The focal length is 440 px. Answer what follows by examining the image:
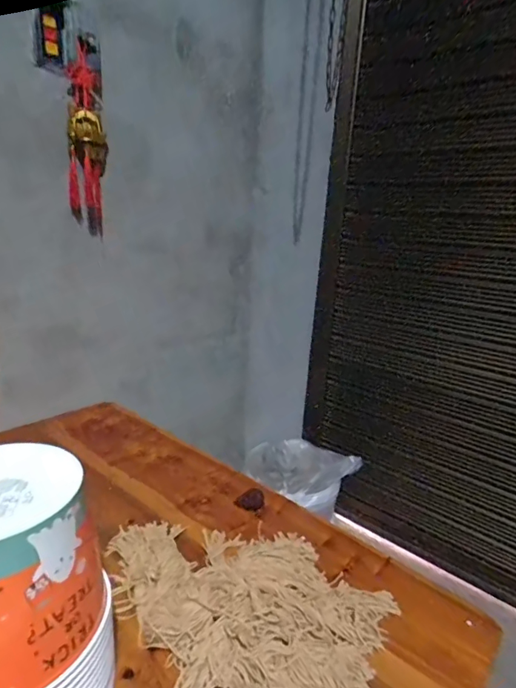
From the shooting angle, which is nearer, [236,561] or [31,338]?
[236,561]

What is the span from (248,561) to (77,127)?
794 mm

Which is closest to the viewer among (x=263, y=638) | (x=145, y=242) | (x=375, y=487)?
(x=263, y=638)

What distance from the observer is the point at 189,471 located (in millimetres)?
747

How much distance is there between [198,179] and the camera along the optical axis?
109.1 cm

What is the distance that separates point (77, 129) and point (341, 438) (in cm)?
123.0

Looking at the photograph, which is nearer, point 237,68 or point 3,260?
point 3,260

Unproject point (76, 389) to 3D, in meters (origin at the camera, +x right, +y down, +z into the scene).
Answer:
(-0.404, 0.102, 0.965)

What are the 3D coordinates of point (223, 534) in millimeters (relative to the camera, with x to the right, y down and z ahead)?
(-48, 268, 612)

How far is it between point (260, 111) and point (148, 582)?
4.011 feet

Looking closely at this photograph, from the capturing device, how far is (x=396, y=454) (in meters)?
1.408

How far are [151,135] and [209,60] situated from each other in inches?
8.78

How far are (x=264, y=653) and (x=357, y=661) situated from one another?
0.326 feet

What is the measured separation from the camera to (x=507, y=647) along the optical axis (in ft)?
3.775

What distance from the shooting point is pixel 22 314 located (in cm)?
84.7

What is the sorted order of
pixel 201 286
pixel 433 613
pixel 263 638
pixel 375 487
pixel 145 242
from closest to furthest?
1. pixel 263 638
2. pixel 433 613
3. pixel 145 242
4. pixel 201 286
5. pixel 375 487

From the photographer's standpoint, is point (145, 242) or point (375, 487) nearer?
point (145, 242)

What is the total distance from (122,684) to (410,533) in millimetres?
1293

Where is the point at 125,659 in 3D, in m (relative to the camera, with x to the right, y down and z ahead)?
(-0.135, 0.321, 0.441)

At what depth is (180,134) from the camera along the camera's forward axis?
40.44 inches

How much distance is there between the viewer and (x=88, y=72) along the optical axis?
82.0 cm

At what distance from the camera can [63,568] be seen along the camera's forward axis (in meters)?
0.326

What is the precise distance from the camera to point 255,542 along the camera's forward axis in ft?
1.944
